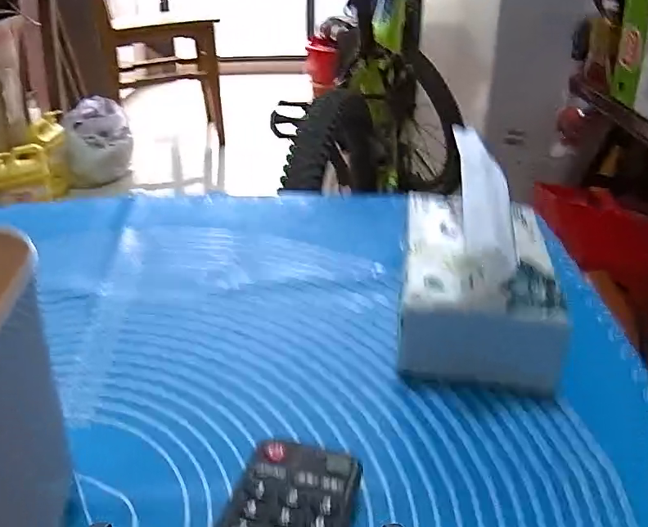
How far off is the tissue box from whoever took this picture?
0.304 meters
